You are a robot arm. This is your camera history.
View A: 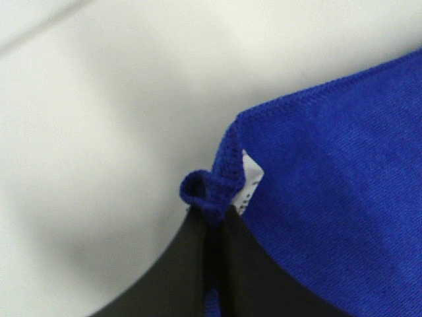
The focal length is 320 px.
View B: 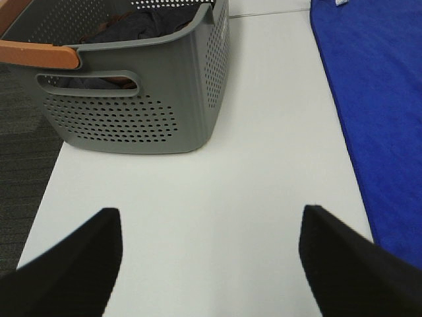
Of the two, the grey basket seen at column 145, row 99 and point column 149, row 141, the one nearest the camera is the grey basket seen at column 145, row 99.
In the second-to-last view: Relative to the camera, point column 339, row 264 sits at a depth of fifteen centimetres.
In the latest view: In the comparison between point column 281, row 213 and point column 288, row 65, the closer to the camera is point column 281, row 213.
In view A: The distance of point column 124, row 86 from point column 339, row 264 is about thirteen centimetres.
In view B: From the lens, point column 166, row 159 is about forty-six centimetres away.
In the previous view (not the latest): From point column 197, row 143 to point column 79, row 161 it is six centimetres.
